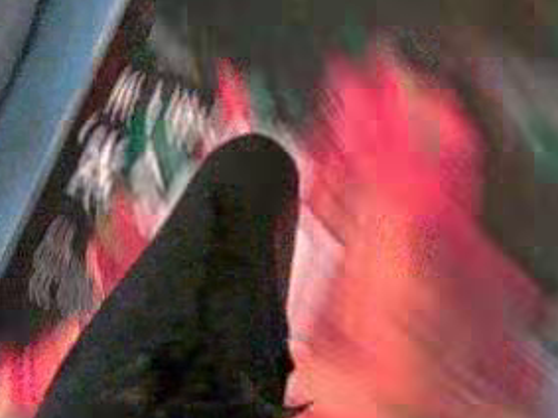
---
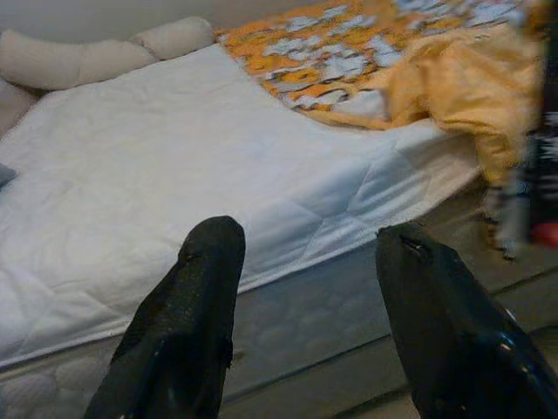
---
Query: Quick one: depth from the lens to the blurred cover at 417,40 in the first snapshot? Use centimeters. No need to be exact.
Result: 17 cm
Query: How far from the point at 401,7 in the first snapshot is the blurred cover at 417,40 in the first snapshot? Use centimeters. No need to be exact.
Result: 1 cm
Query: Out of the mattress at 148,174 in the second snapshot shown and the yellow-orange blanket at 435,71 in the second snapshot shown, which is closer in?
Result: the yellow-orange blanket
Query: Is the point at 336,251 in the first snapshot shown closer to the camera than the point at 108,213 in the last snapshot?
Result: yes
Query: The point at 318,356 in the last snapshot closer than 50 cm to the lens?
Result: no
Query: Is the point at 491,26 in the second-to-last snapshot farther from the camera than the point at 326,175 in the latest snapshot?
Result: no
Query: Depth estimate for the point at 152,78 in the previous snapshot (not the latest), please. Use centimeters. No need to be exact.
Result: 22 cm
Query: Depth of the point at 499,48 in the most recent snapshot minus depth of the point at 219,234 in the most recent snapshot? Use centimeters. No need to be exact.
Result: 46 cm
